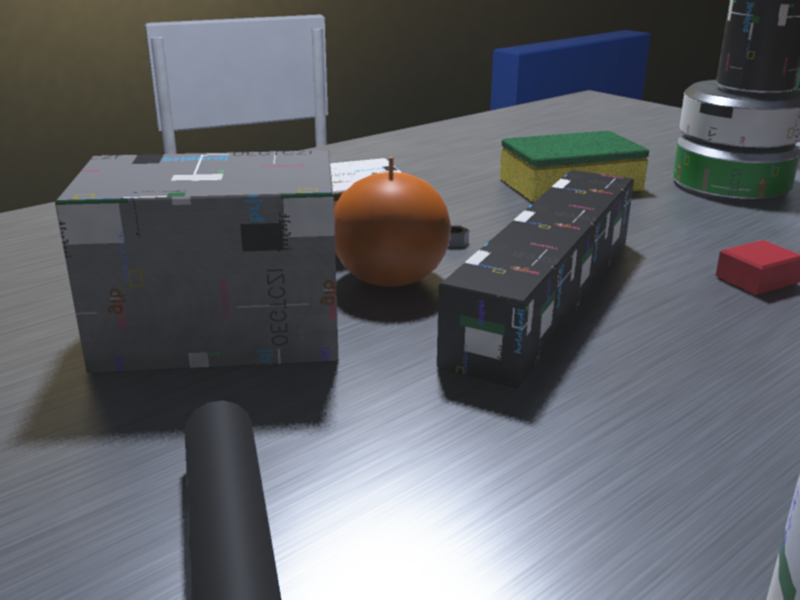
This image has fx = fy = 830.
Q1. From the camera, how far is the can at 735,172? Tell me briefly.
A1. That's 58.0 centimetres.

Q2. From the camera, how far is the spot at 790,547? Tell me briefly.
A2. That's 15.2 centimetres.

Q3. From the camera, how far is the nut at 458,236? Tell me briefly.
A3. That's 50.8 centimetres.

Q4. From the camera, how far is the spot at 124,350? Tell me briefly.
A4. That's 37.0 centimetres.

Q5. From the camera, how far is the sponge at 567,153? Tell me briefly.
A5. That's 58.7 centimetres.

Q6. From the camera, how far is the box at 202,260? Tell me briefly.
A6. That's 35.5 centimetres.

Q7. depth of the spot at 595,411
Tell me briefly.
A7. I'd estimate 34.7 centimetres.

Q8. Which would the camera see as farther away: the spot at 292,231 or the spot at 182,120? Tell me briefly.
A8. The spot at 182,120 sits farther back.

